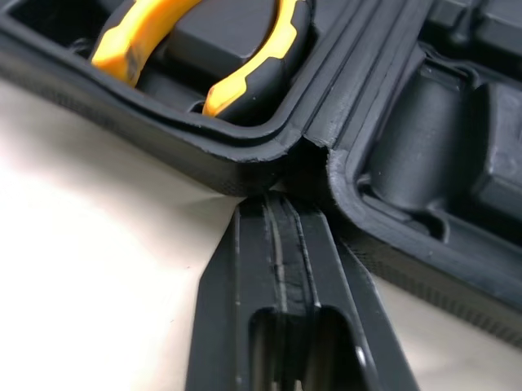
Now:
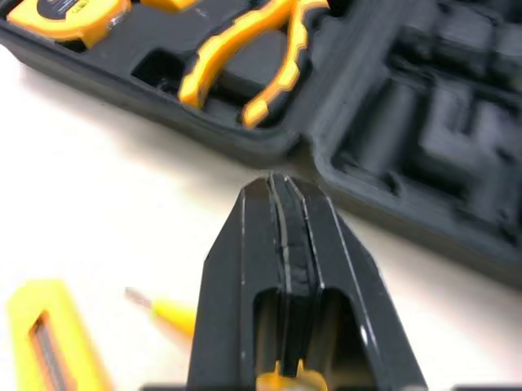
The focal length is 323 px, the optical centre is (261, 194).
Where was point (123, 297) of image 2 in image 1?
out of view
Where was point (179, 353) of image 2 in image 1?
out of view
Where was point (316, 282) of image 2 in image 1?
on the gripper
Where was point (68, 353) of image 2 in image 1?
out of view
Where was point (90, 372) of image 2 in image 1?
out of view
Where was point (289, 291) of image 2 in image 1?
on the gripper
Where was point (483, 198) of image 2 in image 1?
out of view
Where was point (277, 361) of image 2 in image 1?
on the gripper
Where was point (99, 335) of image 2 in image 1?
out of view
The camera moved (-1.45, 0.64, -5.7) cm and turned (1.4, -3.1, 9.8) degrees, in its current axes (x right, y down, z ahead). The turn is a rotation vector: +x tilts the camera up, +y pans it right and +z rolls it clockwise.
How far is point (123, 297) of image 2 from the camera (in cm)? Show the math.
Same point in image 1: out of view, so can't triangulate
Estimated depth ≈ 15.1 cm
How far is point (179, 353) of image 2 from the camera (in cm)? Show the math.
Same point in image 1: out of view, so can't triangulate
Estimated depth ≈ 13.8 cm
